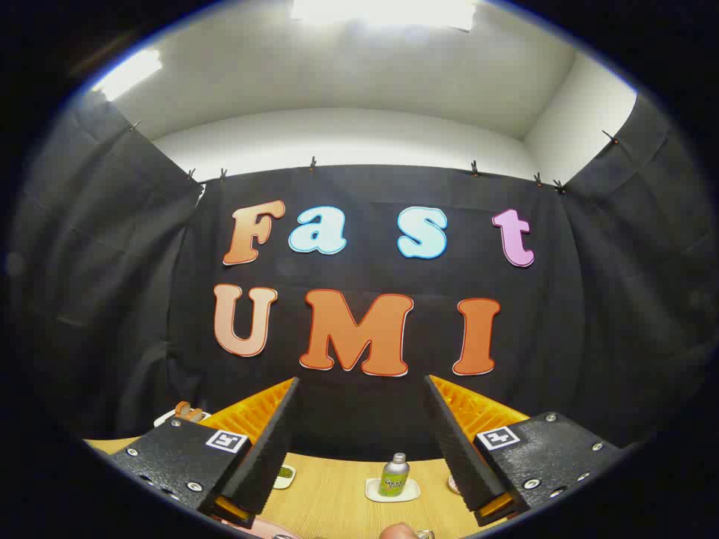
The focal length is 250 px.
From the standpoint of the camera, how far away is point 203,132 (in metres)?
1.841

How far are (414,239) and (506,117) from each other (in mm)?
2222

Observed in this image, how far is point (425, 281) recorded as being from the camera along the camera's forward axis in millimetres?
812

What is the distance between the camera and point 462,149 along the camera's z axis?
5.726 feet

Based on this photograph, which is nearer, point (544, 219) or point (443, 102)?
point (544, 219)

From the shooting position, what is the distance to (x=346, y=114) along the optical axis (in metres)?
1.825

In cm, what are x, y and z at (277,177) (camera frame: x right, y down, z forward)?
(-38.8, -50.1, 104.5)

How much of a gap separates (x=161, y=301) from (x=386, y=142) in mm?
1953

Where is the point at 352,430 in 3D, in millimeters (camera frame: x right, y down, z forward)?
(-29, 644, 686)

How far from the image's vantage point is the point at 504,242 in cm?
84.2

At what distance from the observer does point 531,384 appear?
66.1cm

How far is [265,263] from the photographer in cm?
90.2

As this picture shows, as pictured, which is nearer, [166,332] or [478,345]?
[478,345]

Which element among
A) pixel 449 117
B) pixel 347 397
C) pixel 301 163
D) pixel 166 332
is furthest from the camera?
pixel 449 117

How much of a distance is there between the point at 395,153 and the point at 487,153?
2.868 ft

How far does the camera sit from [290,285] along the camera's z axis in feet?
2.816

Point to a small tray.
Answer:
[374,490]

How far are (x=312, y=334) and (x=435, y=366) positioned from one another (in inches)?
17.04
